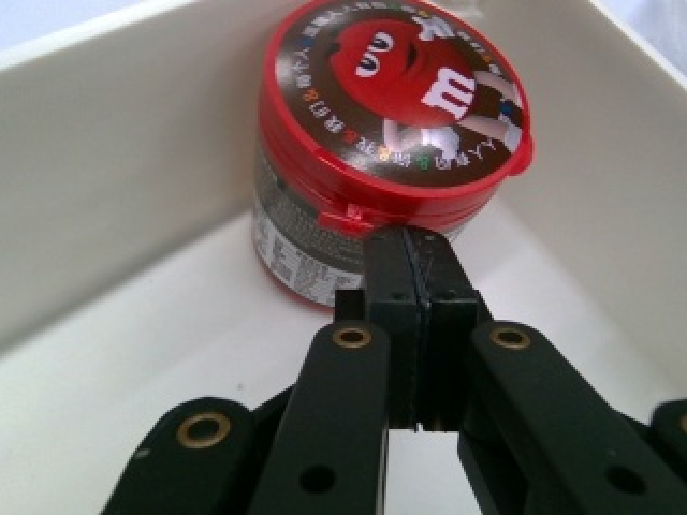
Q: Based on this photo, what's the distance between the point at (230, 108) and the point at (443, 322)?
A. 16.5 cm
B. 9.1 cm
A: B
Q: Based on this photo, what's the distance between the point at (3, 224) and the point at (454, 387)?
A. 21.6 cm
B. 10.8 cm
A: B
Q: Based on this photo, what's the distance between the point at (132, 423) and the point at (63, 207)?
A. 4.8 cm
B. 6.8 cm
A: B
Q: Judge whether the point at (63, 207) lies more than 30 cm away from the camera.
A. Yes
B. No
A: B
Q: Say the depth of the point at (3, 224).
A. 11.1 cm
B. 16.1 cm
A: A
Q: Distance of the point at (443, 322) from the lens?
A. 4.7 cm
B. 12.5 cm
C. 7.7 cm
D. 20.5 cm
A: C
